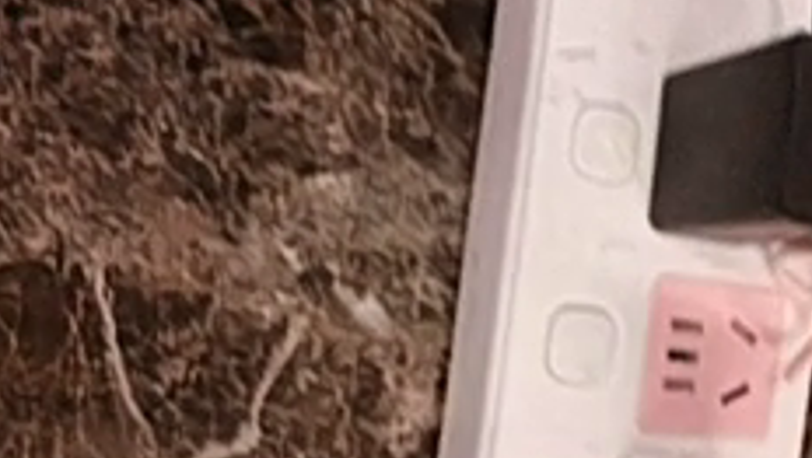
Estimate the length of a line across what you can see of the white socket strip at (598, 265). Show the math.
Physical span ≈ 6.9 cm
Edges: (468, 249), (777, 289)
Span in pixels = √((777 - 468)² + (289 - 249)²) = 312 px
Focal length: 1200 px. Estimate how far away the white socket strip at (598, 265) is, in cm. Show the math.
Distance from the camera = focal length · physical span / span in pixels = 1200 · 6.9 / 312 = 26.5 cm
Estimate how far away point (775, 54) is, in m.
0.213
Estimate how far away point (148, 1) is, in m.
0.245
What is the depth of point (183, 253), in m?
0.245
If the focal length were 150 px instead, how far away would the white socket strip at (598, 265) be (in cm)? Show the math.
Distance from the camera = focal length · physical span / span in pixels = 150 · 6.9 / 312 = 3.3 cm
